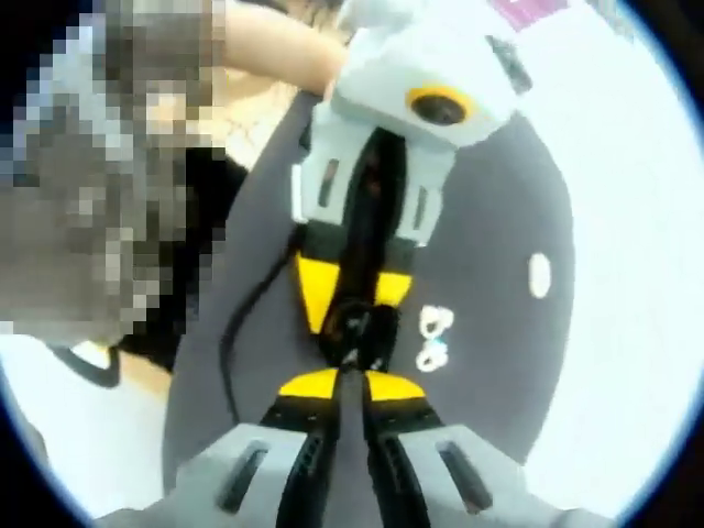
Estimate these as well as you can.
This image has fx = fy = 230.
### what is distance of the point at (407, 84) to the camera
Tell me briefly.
I'd say 2.5 inches.

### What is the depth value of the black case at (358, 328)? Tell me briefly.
About 4.7 inches from the camera.

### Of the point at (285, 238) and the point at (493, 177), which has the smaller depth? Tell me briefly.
That would be the point at (285, 238).

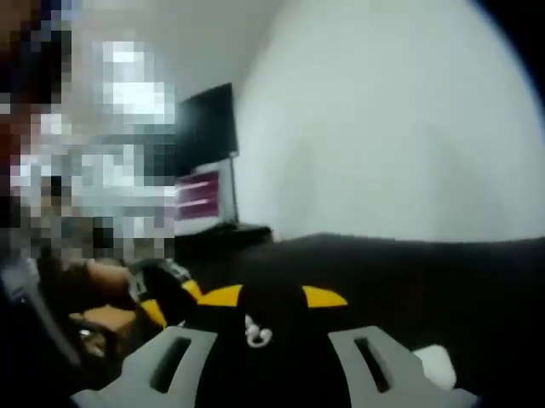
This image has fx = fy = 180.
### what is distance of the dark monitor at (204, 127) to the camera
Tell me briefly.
I'd say 27.5 inches.

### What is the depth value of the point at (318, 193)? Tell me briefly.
About 34.5 inches from the camera.

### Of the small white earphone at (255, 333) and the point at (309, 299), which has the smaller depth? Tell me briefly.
That would be the point at (309, 299).

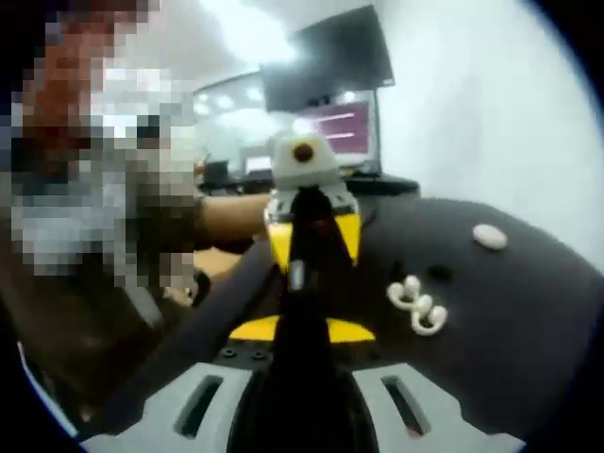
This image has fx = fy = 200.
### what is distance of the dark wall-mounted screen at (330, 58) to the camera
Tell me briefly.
I'd say 21.4 inches.

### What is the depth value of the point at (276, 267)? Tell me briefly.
About 8.4 inches from the camera.

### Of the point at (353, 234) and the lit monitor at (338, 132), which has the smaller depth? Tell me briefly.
That would be the point at (353, 234).

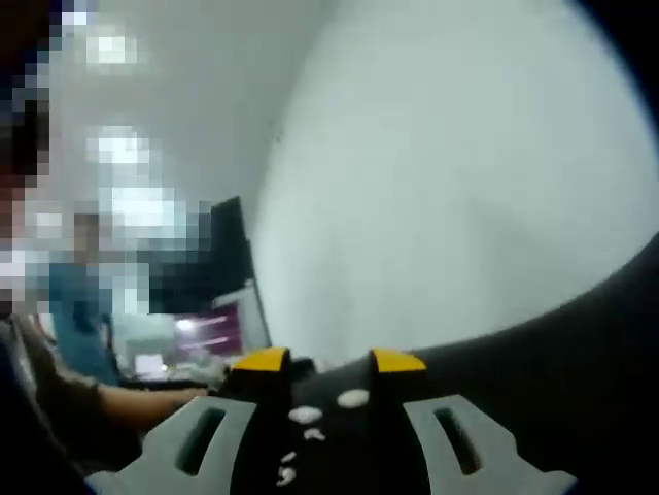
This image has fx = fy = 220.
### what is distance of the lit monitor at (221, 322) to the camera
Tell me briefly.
I'd say 29.5 inches.

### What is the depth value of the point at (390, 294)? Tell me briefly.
About 26.9 inches from the camera.

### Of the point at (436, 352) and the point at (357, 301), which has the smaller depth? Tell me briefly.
That would be the point at (436, 352).

